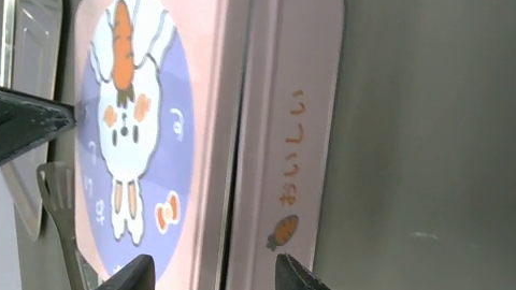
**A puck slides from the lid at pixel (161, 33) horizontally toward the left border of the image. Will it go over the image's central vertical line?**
no

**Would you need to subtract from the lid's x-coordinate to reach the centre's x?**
no

